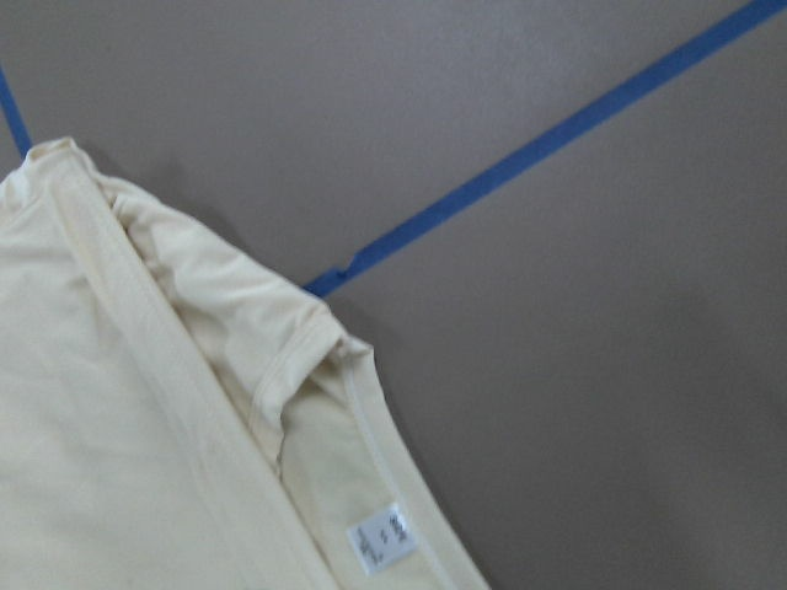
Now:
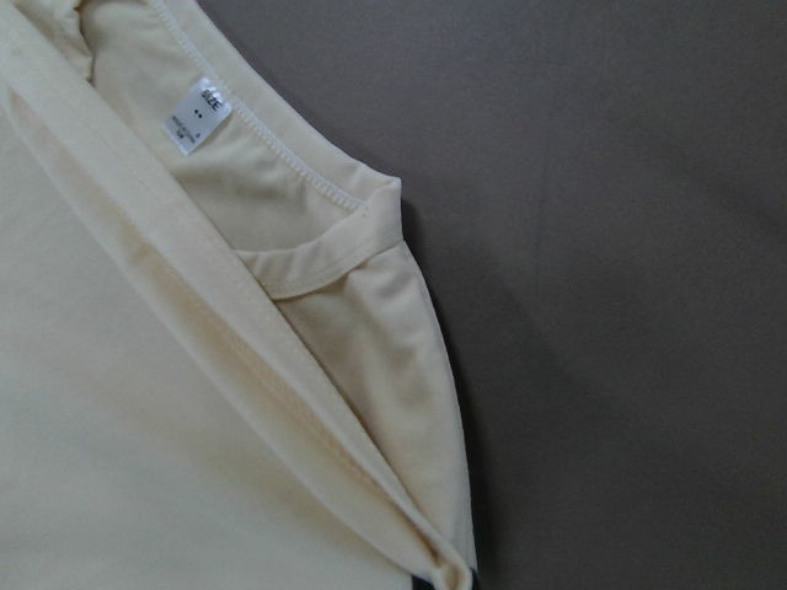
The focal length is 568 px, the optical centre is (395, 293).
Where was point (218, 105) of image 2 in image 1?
[404, 535]
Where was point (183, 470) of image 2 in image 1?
out of view
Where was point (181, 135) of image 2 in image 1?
[364, 550]
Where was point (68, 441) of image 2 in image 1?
out of view
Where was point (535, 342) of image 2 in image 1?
out of view
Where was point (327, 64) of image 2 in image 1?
[515, 538]
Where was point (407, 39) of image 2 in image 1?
[595, 547]
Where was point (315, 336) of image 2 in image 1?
out of view
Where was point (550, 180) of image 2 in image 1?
out of view
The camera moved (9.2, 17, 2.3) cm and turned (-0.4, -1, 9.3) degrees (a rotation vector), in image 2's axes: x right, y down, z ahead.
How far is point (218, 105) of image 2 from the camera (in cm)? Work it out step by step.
Match in image 1: (404, 535)
Lens distortion: small
Corrected for the turn = (404, 535) rotated by (0.4, 1, -9.3) degrees = (452, 525)
Parallax in y = 525 - 105 = 420 px
Pixels from centre = 525 - 293 = 232 px
Depth = (focal length · move down - pixels from centre · move ahead) / parallax = (568 · 17 - 232 · 2.3) / 420 = (9656 - 533.6) / 420 = 9122.4 / 420 = 21.7 cm
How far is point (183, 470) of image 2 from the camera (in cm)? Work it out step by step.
Match in image 1: out of view, so can't triangulate
Estimated depth ≈ 21.1 cm
